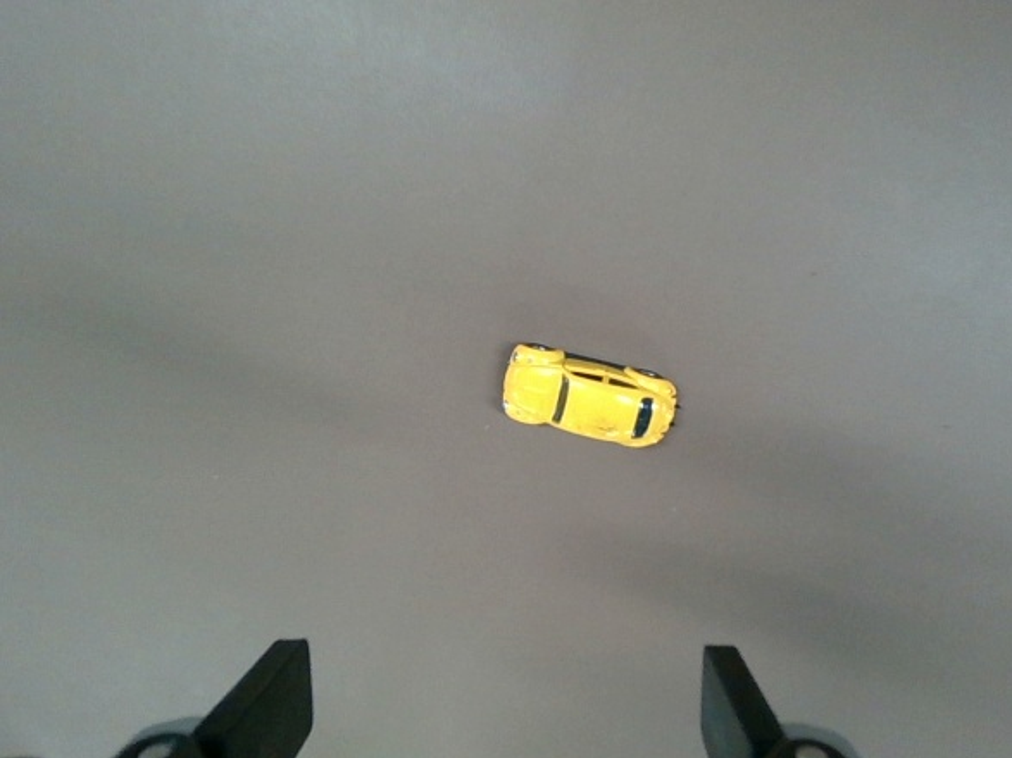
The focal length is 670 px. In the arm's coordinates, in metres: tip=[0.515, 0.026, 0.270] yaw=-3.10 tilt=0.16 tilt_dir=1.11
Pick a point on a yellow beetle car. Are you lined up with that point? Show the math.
Yellow beetle car: pixel (580, 395)
Going straight down, the gripper lands at: (564, 414)
Offset right in the picture ~ 0.009 m
Offset up in the picture ~ 0.012 m
Picture right, in the arm's axes = (cos(yaw), sin(yaw)) = (cos(-3.10), sin(-3.10)) = (-0.999, -0.042)
Picture up, in the arm's axes = (-sin(yaw), cos(yaw)) = (0.042, -0.999)
Move = offset right * picture right + offset up * picture up = 0.009 * (-0.999, -0.042) + 0.012 * (0.042, -0.999) = (-0.008, -0.012) m
Goal = tip + move = (0.515, 0.026) + (-0.008, -0.012) = (0.507, 0.014) m
Distance to move = sqrt((-0.008)**2 + (-0.012)**2) = 0.014 m
Lined up (within 0.02 m)? 0.014 < 0.02, so yes
